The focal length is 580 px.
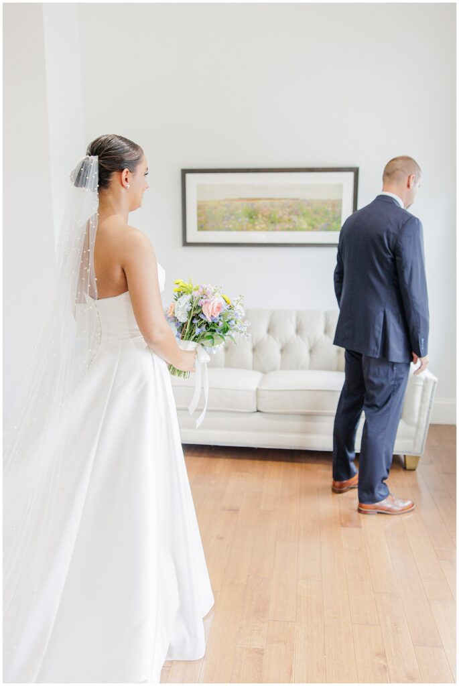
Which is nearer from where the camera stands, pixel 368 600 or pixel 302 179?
pixel 368 600

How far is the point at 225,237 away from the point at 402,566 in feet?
9.27

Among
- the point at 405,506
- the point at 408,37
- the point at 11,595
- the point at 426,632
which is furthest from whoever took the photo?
the point at 408,37

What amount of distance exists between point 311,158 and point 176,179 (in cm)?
106

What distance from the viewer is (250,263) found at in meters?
4.60

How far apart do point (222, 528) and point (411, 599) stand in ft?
3.12

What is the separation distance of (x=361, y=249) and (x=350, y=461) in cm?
120

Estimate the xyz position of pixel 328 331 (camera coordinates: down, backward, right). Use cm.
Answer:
(-8, -421, 72)

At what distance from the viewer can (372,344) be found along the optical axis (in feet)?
9.41

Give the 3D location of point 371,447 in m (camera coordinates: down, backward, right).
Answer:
(0.54, -2.97, 0.73)

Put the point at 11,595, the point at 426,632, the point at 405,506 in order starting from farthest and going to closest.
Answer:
1. the point at 405,506
2. the point at 426,632
3. the point at 11,595

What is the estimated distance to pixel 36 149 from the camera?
13.4ft

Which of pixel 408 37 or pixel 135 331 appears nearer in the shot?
pixel 135 331

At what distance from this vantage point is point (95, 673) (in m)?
1.71

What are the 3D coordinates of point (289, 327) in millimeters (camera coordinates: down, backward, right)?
(-110, -4242, 441)

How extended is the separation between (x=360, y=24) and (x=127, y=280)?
3.41 metres

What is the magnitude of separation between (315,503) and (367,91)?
9.83 ft

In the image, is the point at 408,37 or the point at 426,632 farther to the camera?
the point at 408,37

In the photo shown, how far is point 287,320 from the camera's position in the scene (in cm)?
427

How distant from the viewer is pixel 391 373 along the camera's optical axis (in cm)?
290

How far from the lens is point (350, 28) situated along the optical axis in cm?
423

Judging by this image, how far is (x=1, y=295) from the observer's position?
4.10 metres

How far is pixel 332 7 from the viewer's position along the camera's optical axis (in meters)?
4.20
